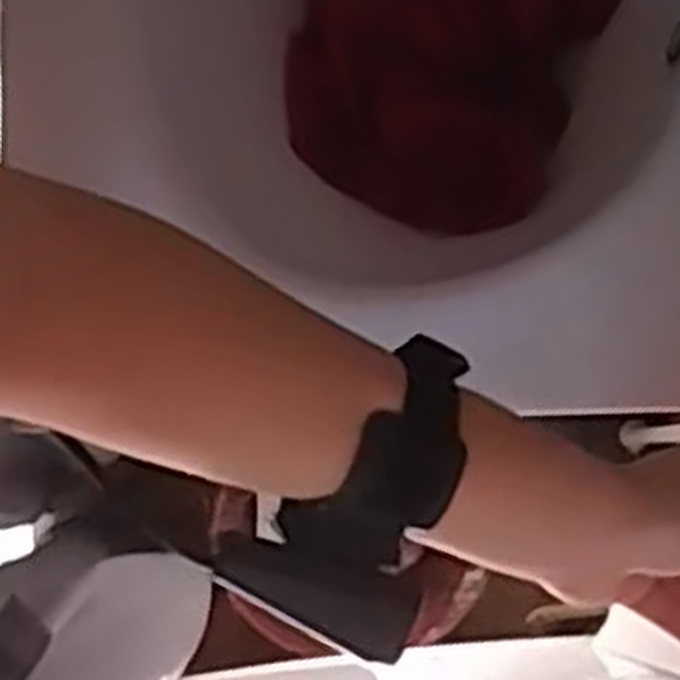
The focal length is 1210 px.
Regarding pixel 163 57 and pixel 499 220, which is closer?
pixel 499 220

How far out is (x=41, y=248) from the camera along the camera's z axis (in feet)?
1.067

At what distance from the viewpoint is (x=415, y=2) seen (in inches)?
25.96

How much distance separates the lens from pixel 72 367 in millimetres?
332

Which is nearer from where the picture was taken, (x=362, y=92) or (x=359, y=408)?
(x=359, y=408)

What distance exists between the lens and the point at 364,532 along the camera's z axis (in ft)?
1.312

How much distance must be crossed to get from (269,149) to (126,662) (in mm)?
354

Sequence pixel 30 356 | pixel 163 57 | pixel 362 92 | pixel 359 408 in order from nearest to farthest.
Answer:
pixel 30 356
pixel 359 408
pixel 362 92
pixel 163 57

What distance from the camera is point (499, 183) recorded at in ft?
2.246

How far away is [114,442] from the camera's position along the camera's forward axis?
1.175 feet

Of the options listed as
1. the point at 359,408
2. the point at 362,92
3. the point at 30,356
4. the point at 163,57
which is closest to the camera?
the point at 30,356

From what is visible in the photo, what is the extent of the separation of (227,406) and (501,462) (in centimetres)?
11.1

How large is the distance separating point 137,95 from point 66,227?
460 millimetres

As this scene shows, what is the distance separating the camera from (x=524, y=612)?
3.634 ft

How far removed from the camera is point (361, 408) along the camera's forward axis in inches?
14.96

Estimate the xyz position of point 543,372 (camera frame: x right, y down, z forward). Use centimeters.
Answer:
(9.9, 1.5, 58.5)

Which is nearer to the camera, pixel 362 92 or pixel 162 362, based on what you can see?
pixel 162 362

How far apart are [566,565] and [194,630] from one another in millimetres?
567

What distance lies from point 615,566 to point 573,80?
37.0cm

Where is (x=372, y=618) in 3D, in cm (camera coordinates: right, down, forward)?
(1.1, 9.1, 40.9)

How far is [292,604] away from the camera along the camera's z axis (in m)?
0.407

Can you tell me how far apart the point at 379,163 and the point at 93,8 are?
0.199 meters

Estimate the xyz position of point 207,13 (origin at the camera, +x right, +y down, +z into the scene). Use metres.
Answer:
(-0.083, -0.206, 0.752)
